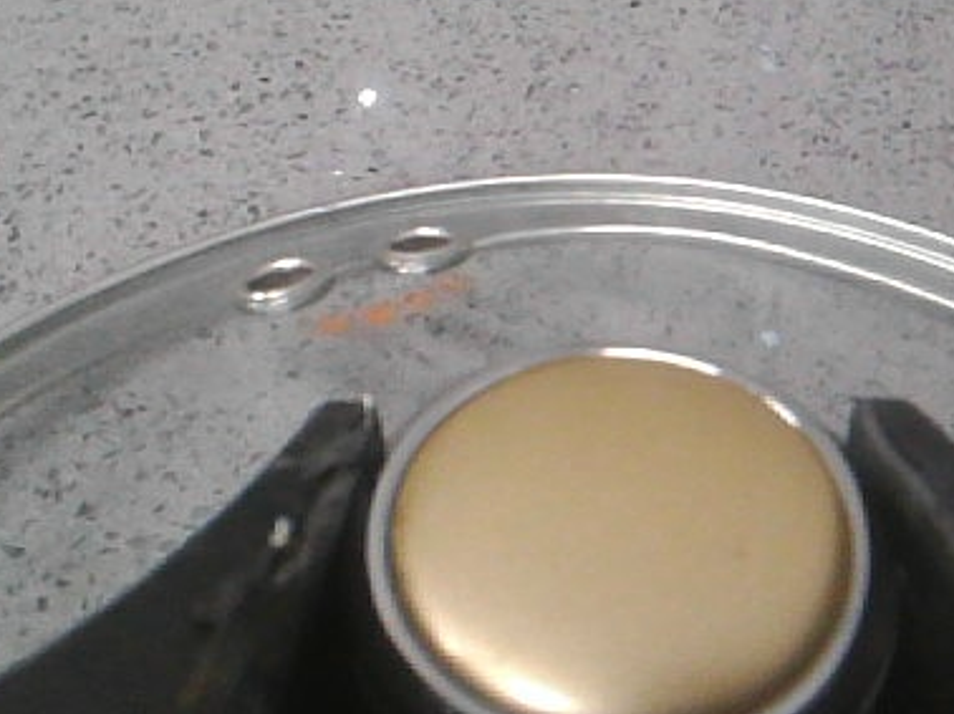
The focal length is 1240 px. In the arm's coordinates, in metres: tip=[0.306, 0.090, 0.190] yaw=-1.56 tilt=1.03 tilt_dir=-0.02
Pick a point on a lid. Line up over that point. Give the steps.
Lid: pixel (18, 488)
Going straight down, the gripper lands at: (608, 552)
Gap right in the image ≈ -0.089 m
Gap up in the image ≈ 0.042 m
Image right, in the arm's axes = (cos(yaw), sin(yaw)) = (cos(-1.56), sin(-1.56)) = (0.011, -1.000)
Image up, in the arm's axes = (-sin(yaw), cos(yaw)) = (1.000, 0.011)
Move = gap right × image right + gap up × image up = -0.089 × (0.011, -1.000) + 0.042 × (1.000, 0.011) = (0.041, 0.089) m
Target = tip + move = (0.306, 0.090) + (0.041, 0.089) = (0.347, 0.179) m
Distance to move = √(0.041² + 0.089²) = 0.098 m
Lined up already (within 0.02 m)? 0.098 ≥ 0.02, so no
